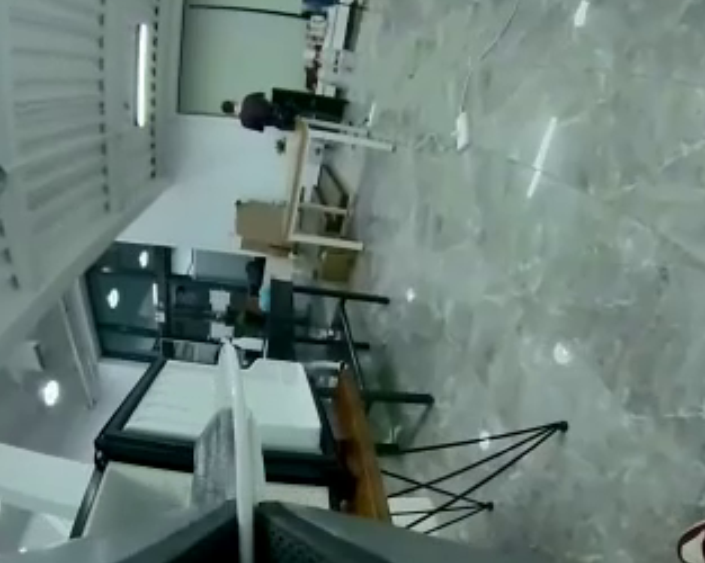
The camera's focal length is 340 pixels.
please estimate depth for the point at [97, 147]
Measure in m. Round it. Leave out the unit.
3.8
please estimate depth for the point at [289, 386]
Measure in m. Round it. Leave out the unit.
0.9
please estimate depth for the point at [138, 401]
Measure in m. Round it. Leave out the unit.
0.7
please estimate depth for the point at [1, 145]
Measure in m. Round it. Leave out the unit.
1.8
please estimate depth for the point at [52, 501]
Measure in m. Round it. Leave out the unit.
1.0
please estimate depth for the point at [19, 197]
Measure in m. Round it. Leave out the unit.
2.0
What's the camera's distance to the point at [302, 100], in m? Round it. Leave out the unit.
5.2
